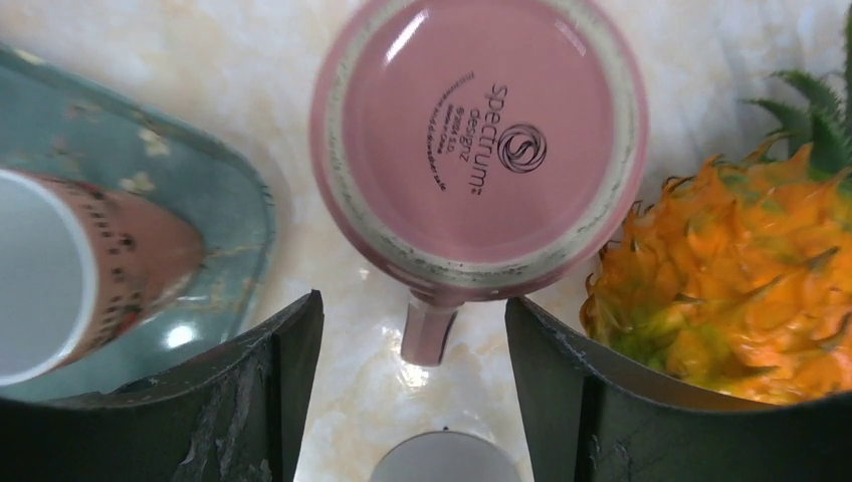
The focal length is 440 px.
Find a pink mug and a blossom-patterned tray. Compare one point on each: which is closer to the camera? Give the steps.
Pink mug: at (480, 110), depth ≈ 10.4 cm
Blossom-patterned tray: at (78, 135), depth ≈ 21.8 cm
Depths: 10.4 < 21.8
Answer: pink mug
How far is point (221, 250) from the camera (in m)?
0.220
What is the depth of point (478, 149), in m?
0.105
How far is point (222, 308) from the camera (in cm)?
22.2
